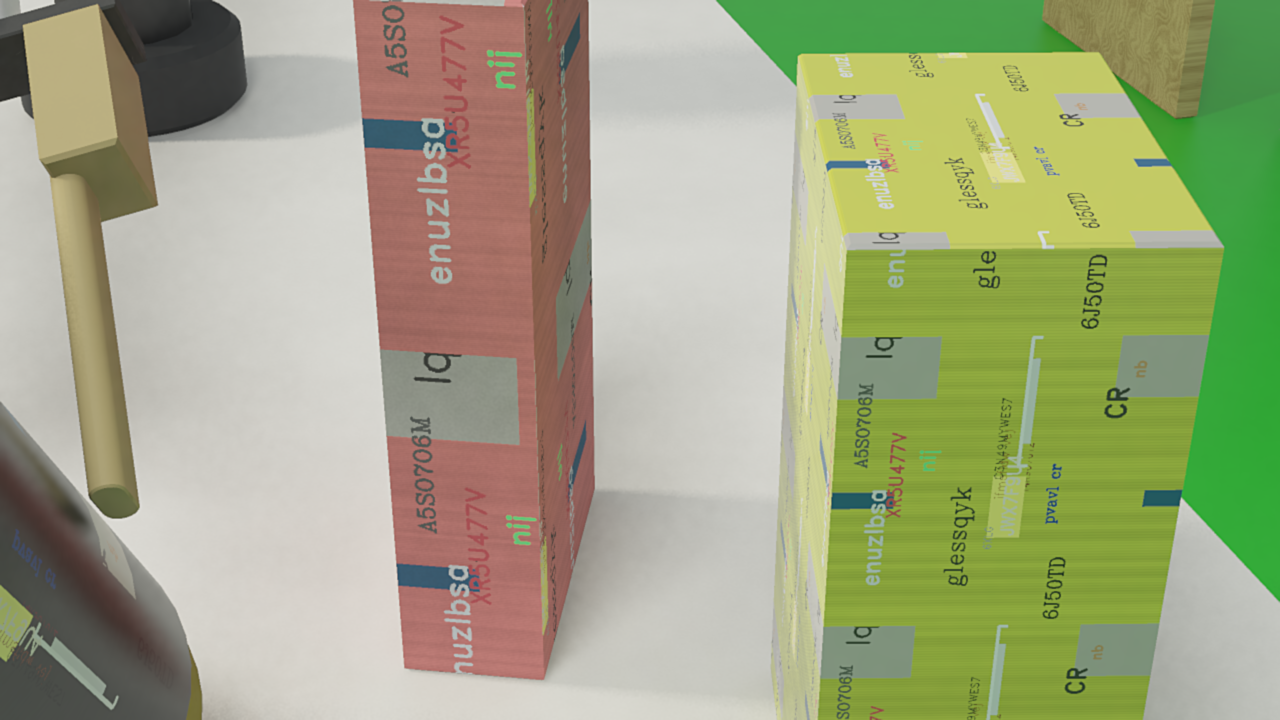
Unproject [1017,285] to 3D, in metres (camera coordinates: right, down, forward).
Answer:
(0.067, -0.013, 0.336)

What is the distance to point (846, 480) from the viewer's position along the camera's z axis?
0.356 metres

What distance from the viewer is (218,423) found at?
1.986ft

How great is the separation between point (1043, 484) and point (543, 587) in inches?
6.48

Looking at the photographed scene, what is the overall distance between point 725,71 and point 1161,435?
1.790ft

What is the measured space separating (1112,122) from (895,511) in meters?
0.091

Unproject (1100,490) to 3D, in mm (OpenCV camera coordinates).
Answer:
(87, 25, 358)

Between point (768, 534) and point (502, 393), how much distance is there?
13.0 centimetres

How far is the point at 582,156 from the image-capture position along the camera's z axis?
50.2 cm

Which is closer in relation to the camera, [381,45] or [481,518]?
[381,45]

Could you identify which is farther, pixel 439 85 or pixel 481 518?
pixel 481 518

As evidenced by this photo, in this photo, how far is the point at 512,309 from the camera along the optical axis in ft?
1.444

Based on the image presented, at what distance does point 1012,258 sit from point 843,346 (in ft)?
0.111

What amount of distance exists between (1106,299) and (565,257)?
179mm

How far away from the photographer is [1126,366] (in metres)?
0.344

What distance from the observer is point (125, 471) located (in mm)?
383

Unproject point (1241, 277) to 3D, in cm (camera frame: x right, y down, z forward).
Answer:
(67.4, -9.2, 212.4)

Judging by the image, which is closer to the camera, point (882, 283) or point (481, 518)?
point (882, 283)

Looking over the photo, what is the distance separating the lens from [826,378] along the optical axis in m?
0.364

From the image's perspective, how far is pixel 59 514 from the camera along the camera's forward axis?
358 mm

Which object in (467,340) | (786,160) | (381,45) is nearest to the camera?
(381,45)

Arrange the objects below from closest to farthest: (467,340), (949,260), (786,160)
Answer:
(949,260) < (467,340) < (786,160)

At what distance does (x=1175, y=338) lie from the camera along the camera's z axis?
0.341 m
